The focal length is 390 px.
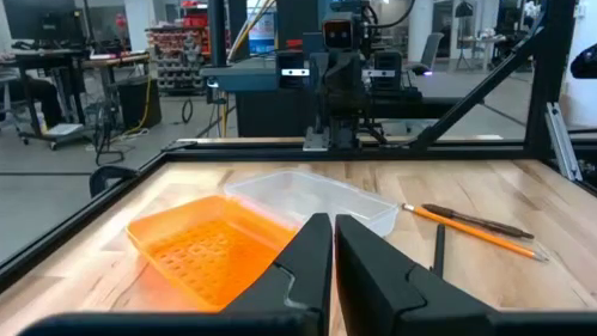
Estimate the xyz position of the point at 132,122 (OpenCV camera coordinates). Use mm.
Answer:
(-1330, -364, 3072)

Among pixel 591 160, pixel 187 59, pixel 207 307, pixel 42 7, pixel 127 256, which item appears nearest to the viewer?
pixel 207 307

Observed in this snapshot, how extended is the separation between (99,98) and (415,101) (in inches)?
115.92

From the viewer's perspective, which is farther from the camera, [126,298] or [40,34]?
[40,34]

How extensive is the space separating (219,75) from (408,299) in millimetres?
917

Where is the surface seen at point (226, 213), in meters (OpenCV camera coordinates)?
(-0.091, 0.057, 0.490)

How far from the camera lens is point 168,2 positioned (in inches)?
146.36

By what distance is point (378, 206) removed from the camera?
0.50 meters

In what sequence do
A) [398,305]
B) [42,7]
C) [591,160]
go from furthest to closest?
[42,7], [591,160], [398,305]

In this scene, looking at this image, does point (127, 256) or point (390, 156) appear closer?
point (127, 256)

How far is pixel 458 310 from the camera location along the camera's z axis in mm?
57

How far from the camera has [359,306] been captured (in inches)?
3.03

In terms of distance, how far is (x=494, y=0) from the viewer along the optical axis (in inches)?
132.10

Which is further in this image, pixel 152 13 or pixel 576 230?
pixel 152 13

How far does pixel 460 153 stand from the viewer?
642 mm

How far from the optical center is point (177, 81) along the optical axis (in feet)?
11.64

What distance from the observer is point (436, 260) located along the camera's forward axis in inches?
15.46

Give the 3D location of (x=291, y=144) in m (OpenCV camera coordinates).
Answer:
(-0.014, -0.045, 0.719)

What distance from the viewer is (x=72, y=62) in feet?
9.29

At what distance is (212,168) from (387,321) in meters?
0.60

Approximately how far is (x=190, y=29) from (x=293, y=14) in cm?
256.6

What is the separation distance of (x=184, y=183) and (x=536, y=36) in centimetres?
58.4

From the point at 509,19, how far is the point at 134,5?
3445 mm
